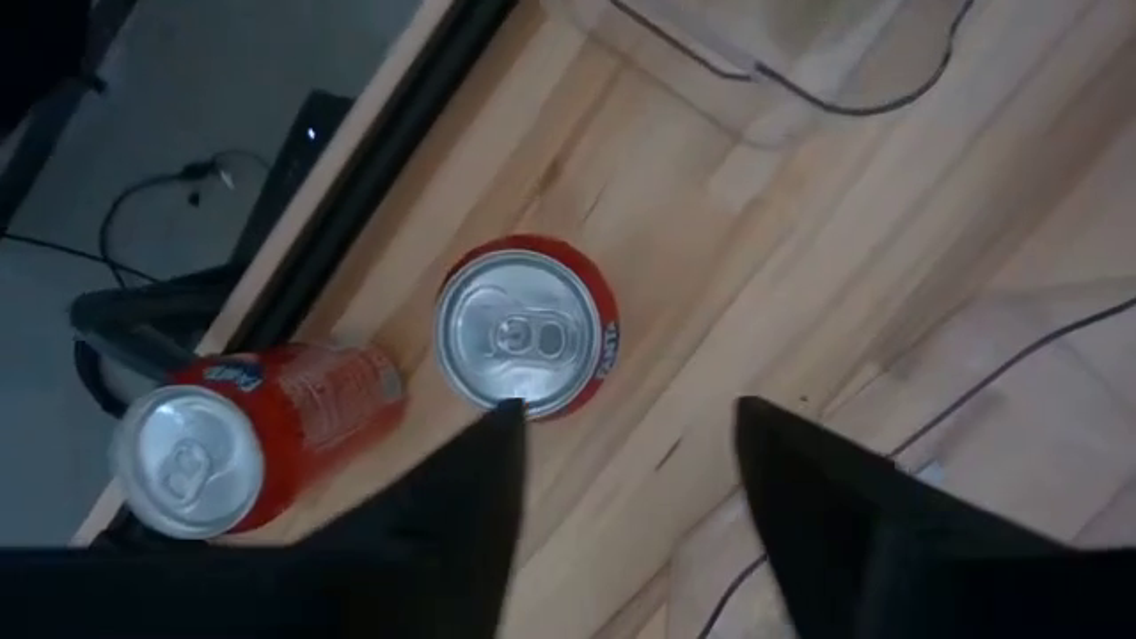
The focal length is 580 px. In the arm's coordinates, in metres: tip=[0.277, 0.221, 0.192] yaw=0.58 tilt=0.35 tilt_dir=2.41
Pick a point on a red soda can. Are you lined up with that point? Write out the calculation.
Red soda can: pixel (261, 418)
Going straight down, the gripper lands at: (629, 358)
Offset right in the image ≈ -0.126 m
Offset up in the image ≈ -0.013 m
Image right, in the arm's axes = (cos(yaw), sin(yaw)) = (cos(0.58), sin(0.58)) = (0.836, 0.548)
Image up, in the arm's axes = (-sin(yaw), cos(yaw)) = (-0.548, 0.836)
Move = offset right × image right + offset up × image up = -0.126 × (0.836, 0.548) + (-0.013) × (-0.548, 0.836) = (-0.098, -0.080) m
New position = tip + move = (0.277, 0.221) + (-0.098, -0.080) = (0.179, 0.141) m
Length of the move = √((-0.098)² + (-0.080)²) = 0.127 m
Lined up (within 0.02 m)? 0.127 ≥ 0.02, so no
